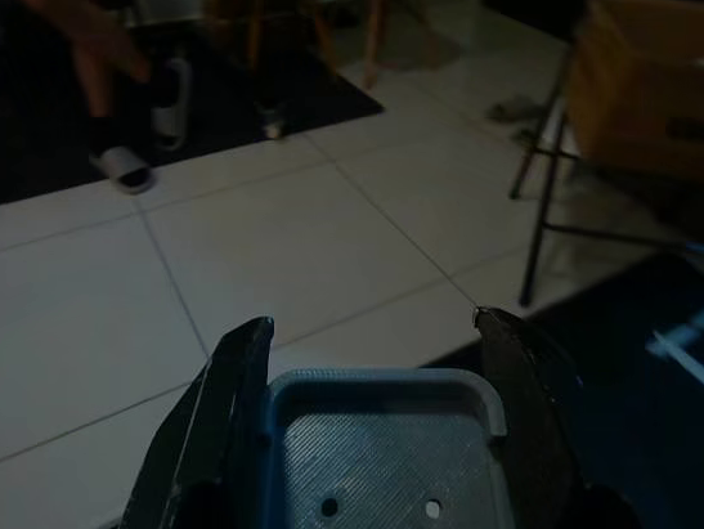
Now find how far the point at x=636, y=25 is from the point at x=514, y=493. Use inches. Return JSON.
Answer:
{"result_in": 42.7}
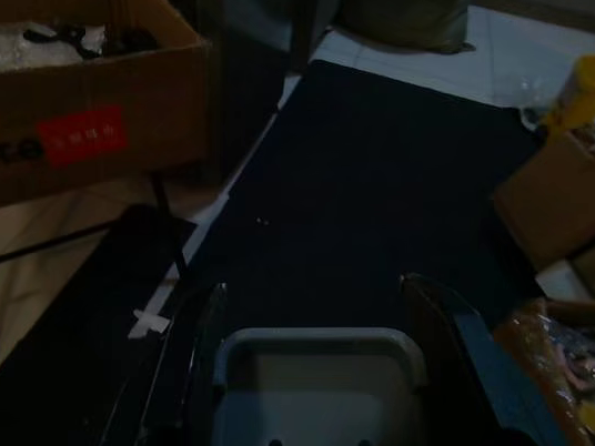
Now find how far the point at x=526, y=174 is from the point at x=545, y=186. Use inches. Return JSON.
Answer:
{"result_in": 2.4}
